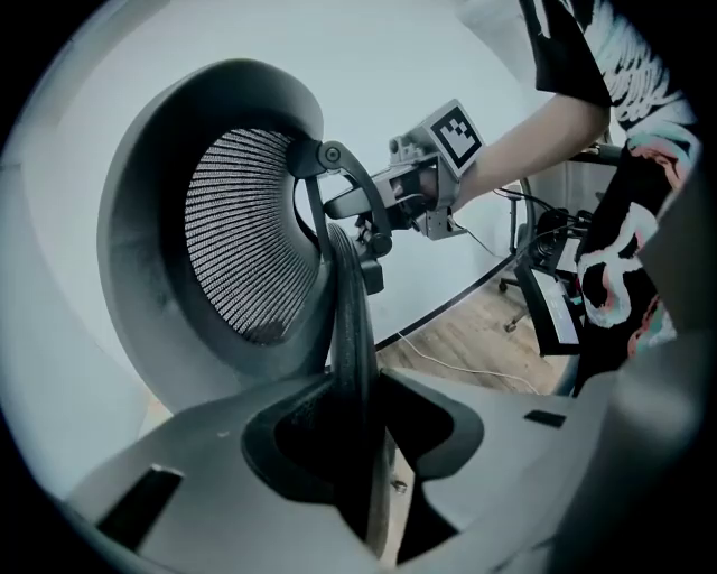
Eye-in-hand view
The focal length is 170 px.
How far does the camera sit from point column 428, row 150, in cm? 14.4 centimeters.
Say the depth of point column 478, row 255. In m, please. 1.067 meters.
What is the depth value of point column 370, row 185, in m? 0.153 meters.
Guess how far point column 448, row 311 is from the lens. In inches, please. 45.9 inches.
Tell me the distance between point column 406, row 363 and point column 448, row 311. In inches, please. 20.1 inches.
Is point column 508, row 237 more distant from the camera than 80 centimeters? Yes.
